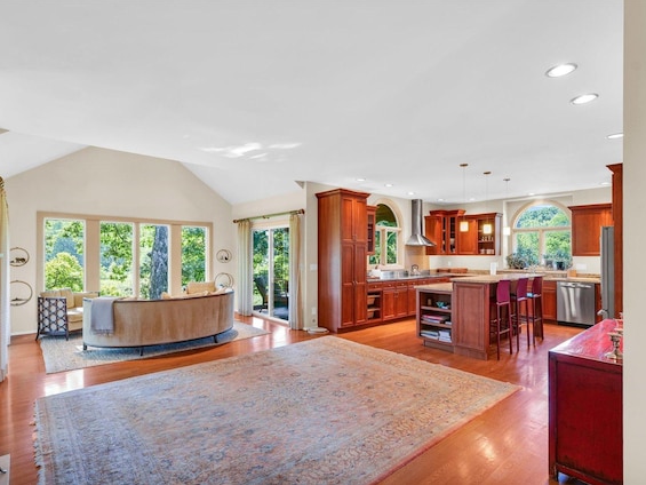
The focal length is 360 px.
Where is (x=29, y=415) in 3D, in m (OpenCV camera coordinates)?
(-2.52, 1.49, 3.05)

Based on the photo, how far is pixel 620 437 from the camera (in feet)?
6.53

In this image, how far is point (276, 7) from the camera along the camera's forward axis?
1819 mm

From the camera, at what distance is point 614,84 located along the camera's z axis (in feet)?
8.65

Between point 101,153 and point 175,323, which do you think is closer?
point 175,323

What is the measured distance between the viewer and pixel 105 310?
15.7 ft

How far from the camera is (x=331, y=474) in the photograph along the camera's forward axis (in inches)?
88.7

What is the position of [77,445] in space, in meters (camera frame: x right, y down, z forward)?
(-1.77, 1.46, 2.57)

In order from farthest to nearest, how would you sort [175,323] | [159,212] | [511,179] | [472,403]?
1. [159,212]
2. [511,179]
3. [175,323]
4. [472,403]

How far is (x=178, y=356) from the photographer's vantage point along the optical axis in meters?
4.85

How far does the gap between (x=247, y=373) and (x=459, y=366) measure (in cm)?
252

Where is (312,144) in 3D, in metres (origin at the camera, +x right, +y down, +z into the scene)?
(-0.12, -1.16, 4.24)

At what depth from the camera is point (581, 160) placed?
16.2 feet

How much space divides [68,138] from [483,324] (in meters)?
5.39

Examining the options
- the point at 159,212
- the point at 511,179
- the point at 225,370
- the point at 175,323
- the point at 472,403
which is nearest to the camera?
the point at 472,403

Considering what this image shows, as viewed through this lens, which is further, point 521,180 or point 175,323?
point 521,180

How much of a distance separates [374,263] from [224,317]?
3.69 metres

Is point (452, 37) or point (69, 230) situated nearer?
point (452, 37)

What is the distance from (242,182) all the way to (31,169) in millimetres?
3632

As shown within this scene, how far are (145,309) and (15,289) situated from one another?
9.74 ft

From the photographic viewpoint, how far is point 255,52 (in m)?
2.24

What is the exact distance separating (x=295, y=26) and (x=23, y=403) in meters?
4.00

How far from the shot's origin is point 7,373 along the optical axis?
4088 mm
